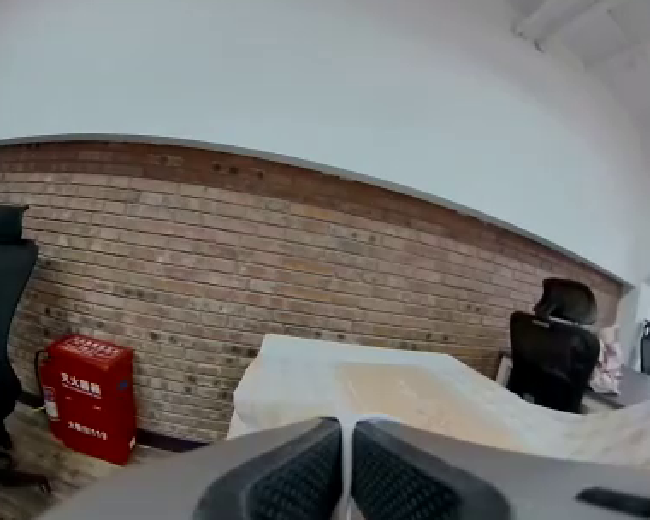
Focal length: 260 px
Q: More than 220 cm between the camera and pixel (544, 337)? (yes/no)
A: No.
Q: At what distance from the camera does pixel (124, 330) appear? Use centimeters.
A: 102.3 cm.
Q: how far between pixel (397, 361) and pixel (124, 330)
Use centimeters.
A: 121.6 cm.
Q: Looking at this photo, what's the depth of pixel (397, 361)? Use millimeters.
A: 868 mm.
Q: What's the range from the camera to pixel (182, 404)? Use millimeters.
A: 1056 mm.
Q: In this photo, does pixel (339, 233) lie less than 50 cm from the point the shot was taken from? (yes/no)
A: No.
